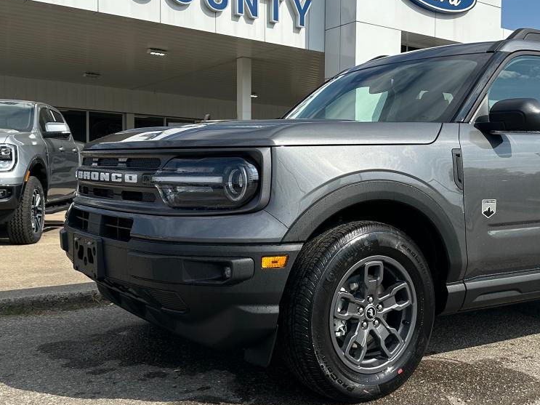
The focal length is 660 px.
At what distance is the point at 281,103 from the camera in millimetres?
27817

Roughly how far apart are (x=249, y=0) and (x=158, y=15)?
95.4 inches

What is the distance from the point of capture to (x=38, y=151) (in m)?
8.12

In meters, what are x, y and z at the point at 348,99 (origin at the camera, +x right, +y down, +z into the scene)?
(0.50, -0.65, 4.19)

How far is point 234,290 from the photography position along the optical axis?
2.73 metres

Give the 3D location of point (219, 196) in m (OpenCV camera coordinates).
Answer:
(-0.21, -0.02, 2.80)

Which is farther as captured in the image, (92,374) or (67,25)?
(67,25)

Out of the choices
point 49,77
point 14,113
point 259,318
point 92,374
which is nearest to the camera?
point 259,318

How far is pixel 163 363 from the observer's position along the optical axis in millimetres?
3599

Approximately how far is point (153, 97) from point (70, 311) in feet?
69.6

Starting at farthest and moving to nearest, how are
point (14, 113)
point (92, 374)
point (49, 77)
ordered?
point (49, 77) → point (14, 113) → point (92, 374)

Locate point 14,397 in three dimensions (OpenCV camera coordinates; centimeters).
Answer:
(-119, 90, 313)

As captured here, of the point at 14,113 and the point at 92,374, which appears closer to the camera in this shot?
the point at 92,374

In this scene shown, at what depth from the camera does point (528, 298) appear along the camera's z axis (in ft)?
12.0

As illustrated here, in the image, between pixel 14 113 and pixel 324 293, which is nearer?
pixel 324 293

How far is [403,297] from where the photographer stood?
10.3 feet

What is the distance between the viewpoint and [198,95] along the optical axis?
84.7 feet

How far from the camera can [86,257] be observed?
10.9ft

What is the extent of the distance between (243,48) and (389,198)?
14.4m

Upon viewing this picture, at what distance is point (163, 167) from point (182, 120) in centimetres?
2379

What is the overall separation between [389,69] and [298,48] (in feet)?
41.5

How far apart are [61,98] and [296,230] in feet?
72.5

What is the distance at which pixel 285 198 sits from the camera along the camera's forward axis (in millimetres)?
2794
